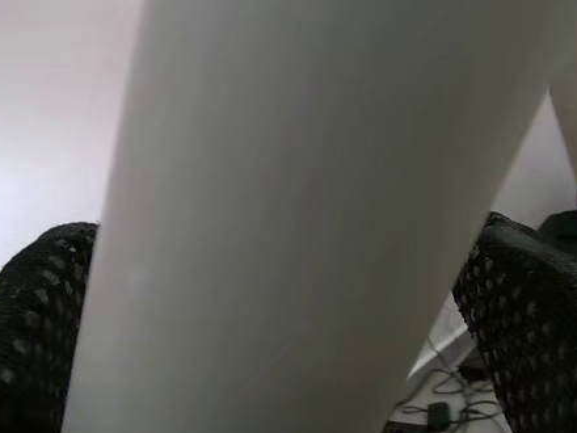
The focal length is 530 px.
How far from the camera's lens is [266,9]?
0.182ft

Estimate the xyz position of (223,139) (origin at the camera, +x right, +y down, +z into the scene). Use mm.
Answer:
(-7, -9, 60)

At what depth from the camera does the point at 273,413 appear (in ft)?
0.206

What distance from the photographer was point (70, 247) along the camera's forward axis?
7.8 cm

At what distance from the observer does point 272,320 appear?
6.3 cm

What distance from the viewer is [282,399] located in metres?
0.063

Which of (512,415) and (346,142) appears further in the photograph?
(512,415)

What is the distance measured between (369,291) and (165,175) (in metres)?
0.029

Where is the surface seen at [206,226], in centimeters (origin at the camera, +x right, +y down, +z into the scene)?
(-1.0, 0.1, 6.3)

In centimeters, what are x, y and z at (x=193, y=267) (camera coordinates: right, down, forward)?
(-1.2, 0.6, 6.5)

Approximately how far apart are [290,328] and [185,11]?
0.127ft

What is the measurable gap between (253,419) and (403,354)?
20 mm

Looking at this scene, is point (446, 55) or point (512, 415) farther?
point (512, 415)

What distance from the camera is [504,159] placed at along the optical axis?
68 mm

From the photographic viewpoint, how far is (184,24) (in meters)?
0.060

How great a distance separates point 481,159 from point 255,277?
1.17 inches

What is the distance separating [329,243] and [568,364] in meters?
0.033

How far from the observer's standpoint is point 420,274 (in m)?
0.067

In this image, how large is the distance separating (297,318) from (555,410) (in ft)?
0.111

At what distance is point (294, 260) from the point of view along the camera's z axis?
0.062m
